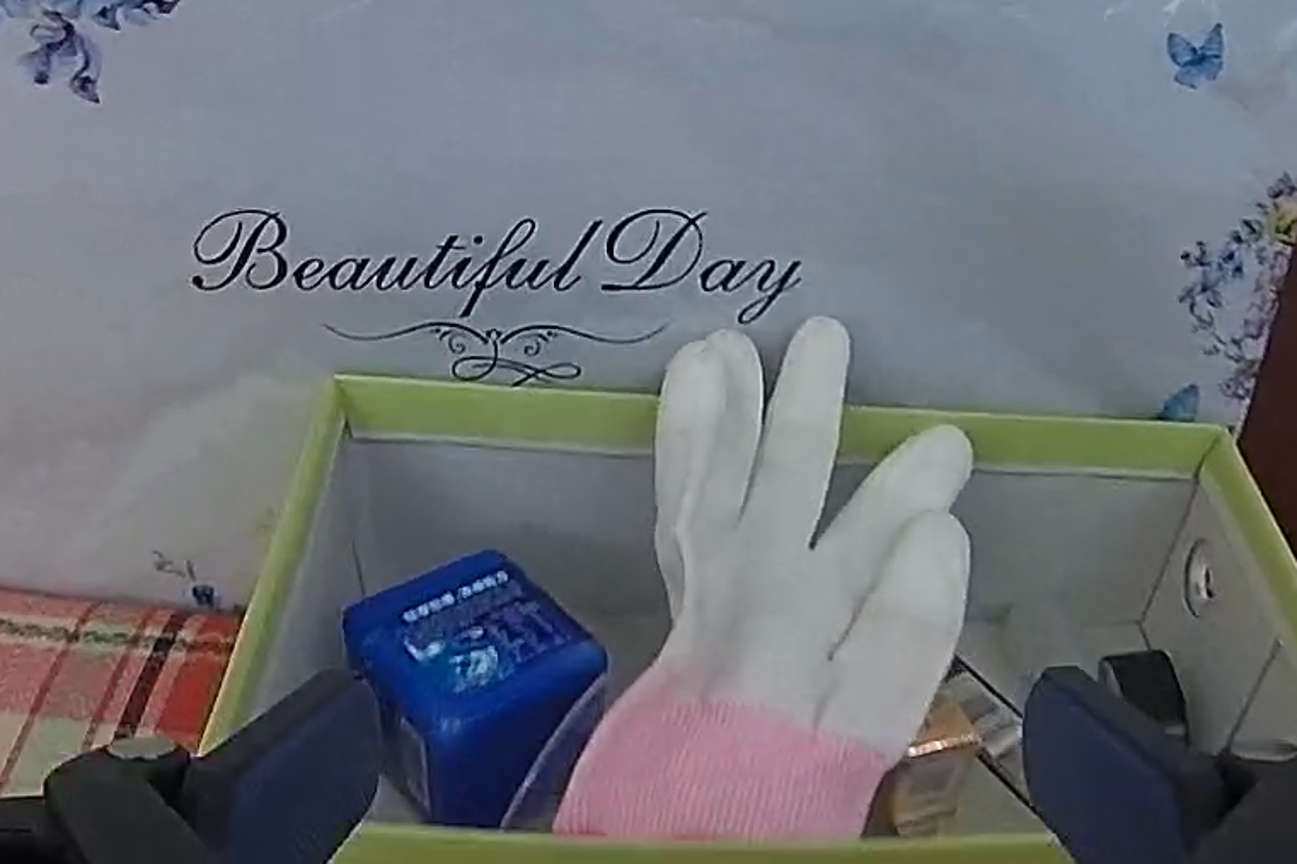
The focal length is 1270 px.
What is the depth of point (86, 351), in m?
0.353
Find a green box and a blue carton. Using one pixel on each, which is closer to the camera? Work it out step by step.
Green box: at (1108, 535), depth ≈ 39.7 cm
Blue carton: at (474, 667), depth ≈ 31.7 cm
Compare the depths: 31.7 < 39.7
Answer: blue carton
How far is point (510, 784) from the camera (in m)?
0.324
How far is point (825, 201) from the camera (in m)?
0.344
